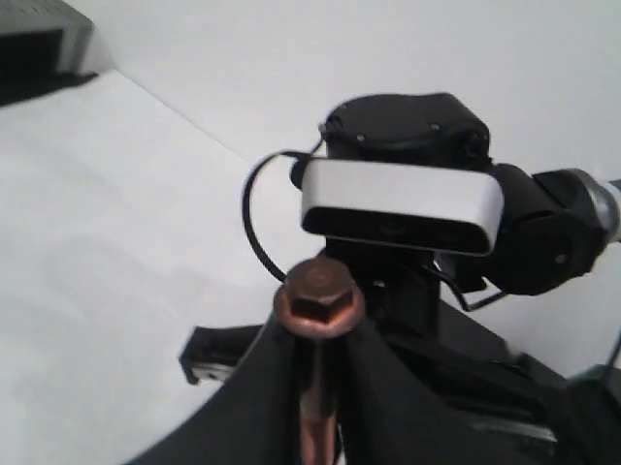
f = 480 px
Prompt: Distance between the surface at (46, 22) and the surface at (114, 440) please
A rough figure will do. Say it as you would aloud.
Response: fifty-six centimetres

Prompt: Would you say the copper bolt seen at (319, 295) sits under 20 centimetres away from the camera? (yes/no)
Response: yes

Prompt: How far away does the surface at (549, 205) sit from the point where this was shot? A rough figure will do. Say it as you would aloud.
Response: twenty-six centimetres

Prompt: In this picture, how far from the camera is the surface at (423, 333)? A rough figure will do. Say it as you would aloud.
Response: twenty centimetres

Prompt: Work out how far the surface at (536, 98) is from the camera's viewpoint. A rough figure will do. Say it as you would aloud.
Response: sixty-three centimetres

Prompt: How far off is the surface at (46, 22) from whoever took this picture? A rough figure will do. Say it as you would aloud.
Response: sixty-five centimetres

